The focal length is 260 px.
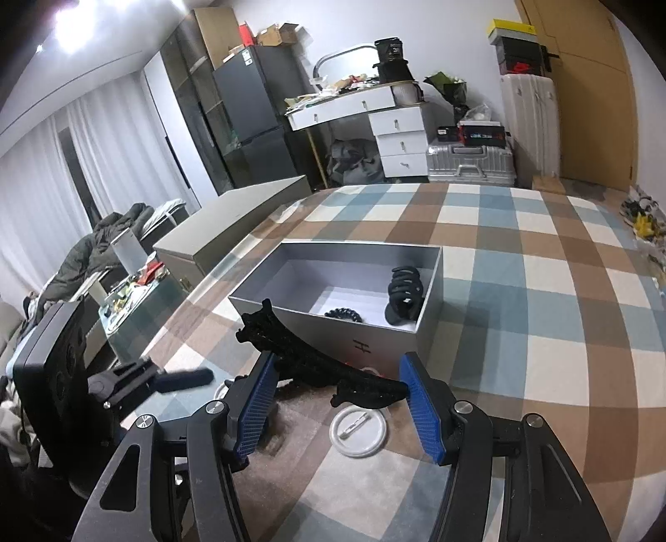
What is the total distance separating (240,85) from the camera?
1.420 metres

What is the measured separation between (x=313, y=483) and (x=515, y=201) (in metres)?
0.484

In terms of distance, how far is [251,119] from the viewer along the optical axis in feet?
5.386

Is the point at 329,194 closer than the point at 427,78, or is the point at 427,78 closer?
the point at 329,194

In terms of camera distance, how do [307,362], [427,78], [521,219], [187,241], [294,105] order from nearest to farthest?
[307,362]
[521,219]
[187,241]
[427,78]
[294,105]

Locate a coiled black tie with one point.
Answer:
[344,314]

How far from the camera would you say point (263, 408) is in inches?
3.52

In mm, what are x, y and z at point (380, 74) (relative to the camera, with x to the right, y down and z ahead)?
(245, -1333, 1158)

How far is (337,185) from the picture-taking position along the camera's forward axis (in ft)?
6.333

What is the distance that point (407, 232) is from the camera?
0.359 meters

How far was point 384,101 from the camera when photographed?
3.996ft

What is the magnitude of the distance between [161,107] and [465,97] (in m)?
3.067

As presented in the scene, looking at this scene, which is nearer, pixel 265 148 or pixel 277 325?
pixel 277 325

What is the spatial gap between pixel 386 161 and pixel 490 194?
4.380ft

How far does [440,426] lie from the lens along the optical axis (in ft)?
0.218

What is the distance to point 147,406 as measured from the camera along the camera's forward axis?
228 millimetres

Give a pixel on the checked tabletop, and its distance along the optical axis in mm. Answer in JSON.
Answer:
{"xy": [541, 292], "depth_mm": 207}

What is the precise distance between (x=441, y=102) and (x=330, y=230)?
170.9 centimetres

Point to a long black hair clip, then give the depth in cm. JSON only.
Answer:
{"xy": [316, 363], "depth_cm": 11.5}

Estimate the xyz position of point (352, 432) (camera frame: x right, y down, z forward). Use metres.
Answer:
(0.008, 0.105, 0.167)
